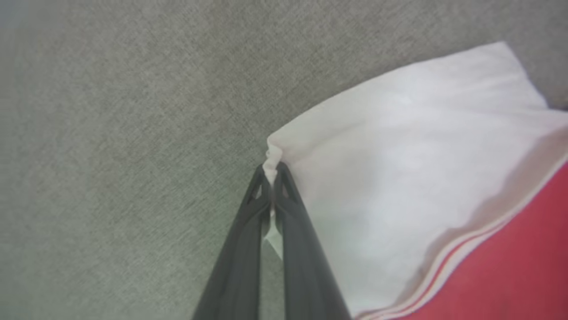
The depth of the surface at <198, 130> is 0.10 metres.
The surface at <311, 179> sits 0.10 metres from the camera.
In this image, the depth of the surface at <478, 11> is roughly 0.09 metres.
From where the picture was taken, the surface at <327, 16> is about 0.09 metres away.
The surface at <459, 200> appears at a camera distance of 0.10 metres.
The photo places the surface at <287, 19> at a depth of 0.09 metres.
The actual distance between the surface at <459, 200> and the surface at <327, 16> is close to 0.10 metres.
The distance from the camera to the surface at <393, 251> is 0.10 metres.
